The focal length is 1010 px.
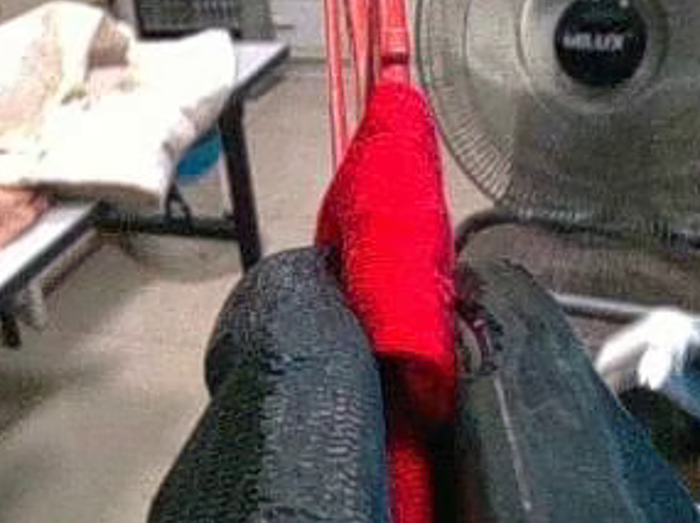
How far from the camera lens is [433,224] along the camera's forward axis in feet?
0.295

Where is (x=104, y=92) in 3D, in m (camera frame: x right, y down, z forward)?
(-0.254, -0.174, 1.002)

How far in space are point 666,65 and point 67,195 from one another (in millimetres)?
614

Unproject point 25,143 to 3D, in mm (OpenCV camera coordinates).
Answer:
(-308, -111, 920)

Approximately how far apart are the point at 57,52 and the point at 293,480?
39.79 inches

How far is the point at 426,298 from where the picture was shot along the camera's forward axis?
7.9 cm

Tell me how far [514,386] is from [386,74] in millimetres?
58

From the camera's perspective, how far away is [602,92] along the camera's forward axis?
105.9 centimetres

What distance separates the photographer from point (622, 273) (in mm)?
1223

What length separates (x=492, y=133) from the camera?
3.825 ft

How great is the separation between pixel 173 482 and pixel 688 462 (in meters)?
0.314

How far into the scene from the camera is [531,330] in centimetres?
7.7

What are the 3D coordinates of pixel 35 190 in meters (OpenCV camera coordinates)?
(-0.267, -0.060, 0.824)

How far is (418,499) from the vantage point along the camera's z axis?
0.232 feet

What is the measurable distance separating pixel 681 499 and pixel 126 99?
0.942 metres

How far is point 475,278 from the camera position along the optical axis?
8.6 centimetres

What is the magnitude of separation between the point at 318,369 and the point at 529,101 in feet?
3.510

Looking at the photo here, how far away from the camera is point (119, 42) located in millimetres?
1063
